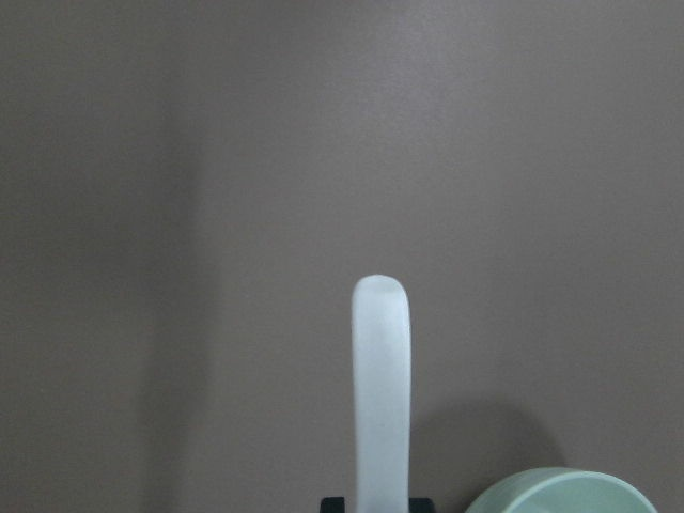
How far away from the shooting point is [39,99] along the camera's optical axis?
24.6cm

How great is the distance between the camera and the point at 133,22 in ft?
0.857

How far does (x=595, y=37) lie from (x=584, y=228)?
135mm

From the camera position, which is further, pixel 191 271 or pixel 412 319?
pixel 412 319

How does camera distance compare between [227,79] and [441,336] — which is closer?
[227,79]

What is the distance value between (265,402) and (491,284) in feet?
0.499

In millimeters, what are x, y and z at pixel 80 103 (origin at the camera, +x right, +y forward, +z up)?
(-133, 251, 79)

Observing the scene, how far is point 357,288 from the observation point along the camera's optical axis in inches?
4.92

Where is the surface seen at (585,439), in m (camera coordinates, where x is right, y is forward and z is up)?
(0.156, 0.318, -0.116)

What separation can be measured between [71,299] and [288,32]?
0.608 ft

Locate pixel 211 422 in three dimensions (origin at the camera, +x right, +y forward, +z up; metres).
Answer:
(-0.068, 0.257, -0.084)

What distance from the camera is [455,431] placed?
0.294 metres

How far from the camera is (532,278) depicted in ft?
1.038

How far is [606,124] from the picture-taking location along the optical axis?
341mm

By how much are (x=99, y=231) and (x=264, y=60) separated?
0.421 ft

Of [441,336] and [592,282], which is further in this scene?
[592,282]

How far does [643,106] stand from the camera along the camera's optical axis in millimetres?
352

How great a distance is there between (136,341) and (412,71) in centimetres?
22.1

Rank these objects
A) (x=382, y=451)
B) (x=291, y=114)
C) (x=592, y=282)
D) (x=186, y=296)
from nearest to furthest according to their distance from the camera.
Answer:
(x=382, y=451), (x=186, y=296), (x=291, y=114), (x=592, y=282)

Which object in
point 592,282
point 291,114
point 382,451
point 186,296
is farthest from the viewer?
point 592,282

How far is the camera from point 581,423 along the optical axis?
0.318 metres

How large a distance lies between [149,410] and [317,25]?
0.231m

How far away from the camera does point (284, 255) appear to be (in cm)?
27.4
